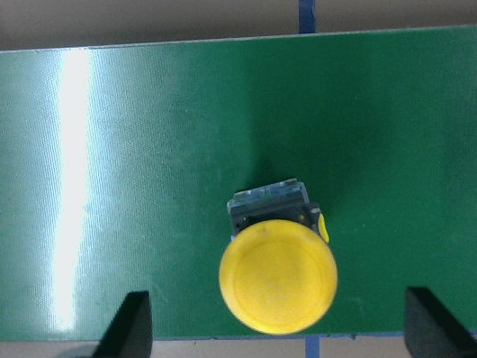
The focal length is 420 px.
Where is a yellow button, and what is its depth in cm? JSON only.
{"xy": [279, 273], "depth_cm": 14.8}
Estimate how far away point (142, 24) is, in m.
0.263
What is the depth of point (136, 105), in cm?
20.1
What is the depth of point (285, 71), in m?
0.196
